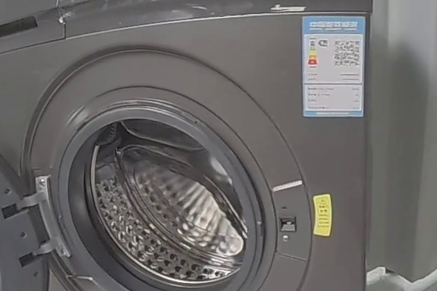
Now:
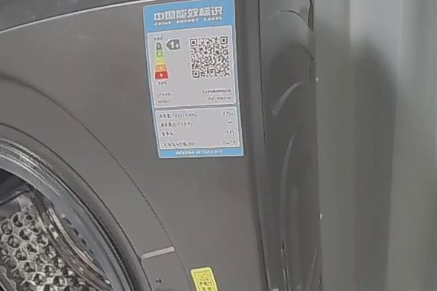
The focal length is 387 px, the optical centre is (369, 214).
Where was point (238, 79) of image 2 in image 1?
[363, 68]
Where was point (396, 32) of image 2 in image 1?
[429, 36]
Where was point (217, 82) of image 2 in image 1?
[350, 69]
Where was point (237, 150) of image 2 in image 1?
[359, 112]
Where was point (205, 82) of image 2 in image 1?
[342, 68]
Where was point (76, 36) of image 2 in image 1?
[247, 30]
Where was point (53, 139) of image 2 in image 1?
[214, 102]
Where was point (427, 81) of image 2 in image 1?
out of view
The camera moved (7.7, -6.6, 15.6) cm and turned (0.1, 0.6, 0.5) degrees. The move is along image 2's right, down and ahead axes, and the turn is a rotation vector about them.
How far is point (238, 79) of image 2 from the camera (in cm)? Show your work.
Same point in image 1: (363, 68)
Lens distortion: too large to triangulate
Estimated depth: about 24.8 cm
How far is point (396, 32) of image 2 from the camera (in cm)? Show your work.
Same point in image 1: (429, 36)
Lens distortion: too large to triangulate
Estimated depth: about 72.1 cm
